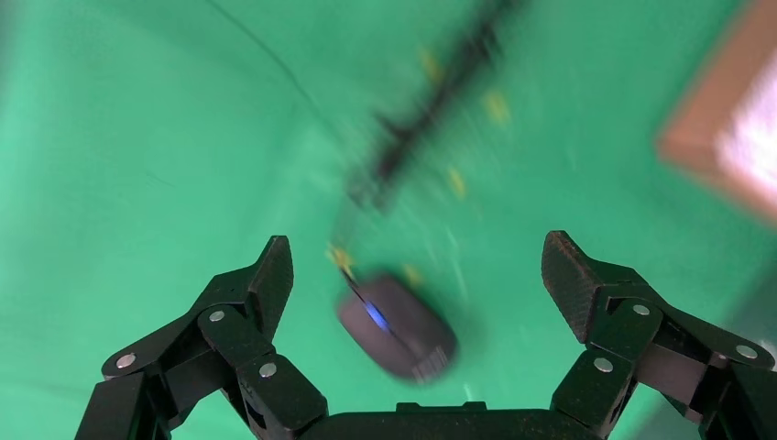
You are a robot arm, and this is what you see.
How wide is the mouse located at 399,324 where the fingers would close on it? Answer: 0.063 m
